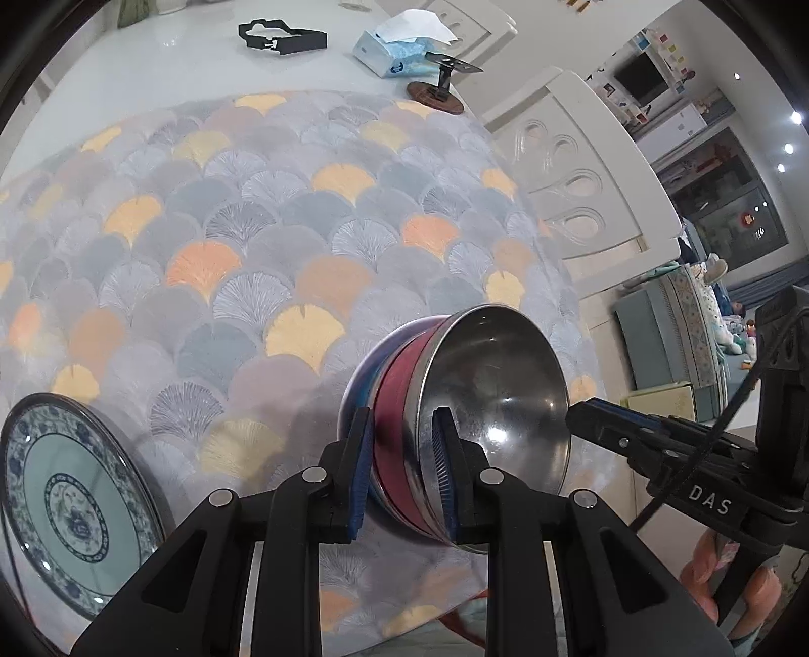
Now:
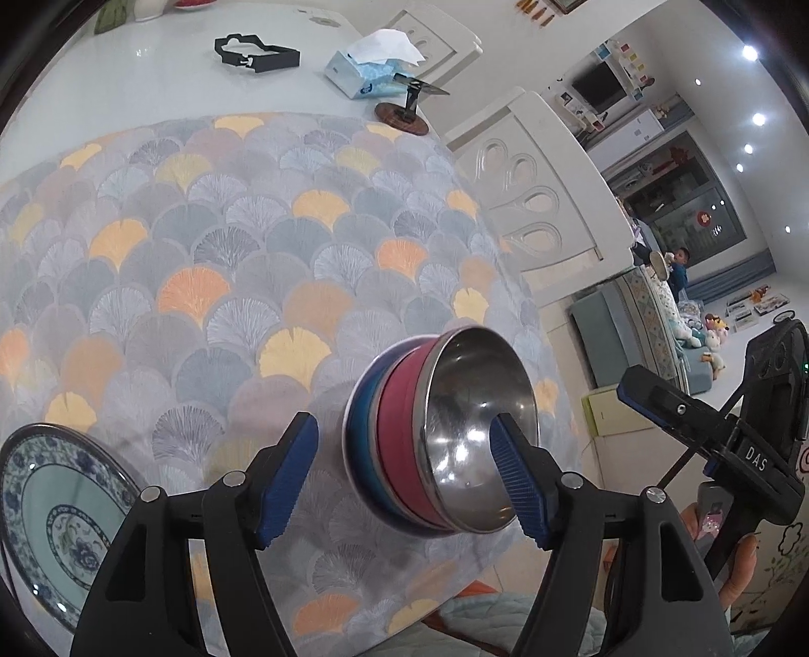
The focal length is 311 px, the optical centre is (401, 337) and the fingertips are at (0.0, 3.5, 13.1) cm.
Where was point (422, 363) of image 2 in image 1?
[426, 343]
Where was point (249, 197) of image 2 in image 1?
[267, 172]
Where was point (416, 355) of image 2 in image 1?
[424, 335]
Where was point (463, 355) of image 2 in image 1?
[483, 338]
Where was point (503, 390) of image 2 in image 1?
[531, 384]
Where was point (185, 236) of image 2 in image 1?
[199, 211]
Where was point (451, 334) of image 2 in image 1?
[464, 312]
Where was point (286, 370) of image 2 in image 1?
[294, 349]
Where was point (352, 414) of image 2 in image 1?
[352, 399]
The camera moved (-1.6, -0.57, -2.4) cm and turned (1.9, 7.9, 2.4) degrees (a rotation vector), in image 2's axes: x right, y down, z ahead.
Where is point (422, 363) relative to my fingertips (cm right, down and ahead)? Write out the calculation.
Match in image 1: (426, 343)
Lens distortion: small
With the camera's turn undone = (426, 343) rotated by (-1.9, -7.9, -2.4) degrees = (384, 353)
Disparity in x = 384 - 422 = -38 px
Pixels from centre = 384 - 401 = -17 px
Depth = (focal length * move right - pixels from centre * move ahead) / disparity = (311 * (-1.6) - (-17) * (-2.4)) / (-38) = (-497.6 - 40.8) / (-38) = -538.4 / (-38) = 14.2 cm
Right of the camera = (x - centre x) * depth / focal length = (422 - 401) * 14.2 / 311 = 1.0 cm
Down from the camera = (y - centre y) * depth / focal length = (363 - 337) * 14.2 / 311 = 1.2 cm
From the fingertips = (right, down, depth) - fingertips = (1.0, 1.2, 14.2) - (0.0, 3.5, 13.1) = (1.0, -2.3, 1.1) cm
Is that point where the fingertips would close? no
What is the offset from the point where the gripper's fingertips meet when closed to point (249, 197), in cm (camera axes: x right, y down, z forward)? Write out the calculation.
Match in image 1: (267, 172)
Lens distortion: large, but it mostly cancels out here
With the camera's turn undone = (267, 172) rotated by (-1.9, -7.9, -2.4) degrees = (208, 180)
Disparity in x = 208 - 249 = -41 px
Pixels from centre = 208 - 401 = -193 px
Depth = (focal length * move right - pixels from centre * move ahead) / disparity = (311 * (-1.6) - (-193) * (-2.4)) / (-41) = (-497.6 - 463.2) / (-41) = -960.8 / (-41) = 23.4 cm
Right of the camera ~ -13.6 cm
Down from the camera ~ -12.5 cm
From the fingertips = (right, down, depth) - fingertips = (-13.6, -12.5, 23.4) - (0.0, 3.5, 13.1) = (-13.6, -16.0, 10.3) cm
Is that point where the fingertips would close? no
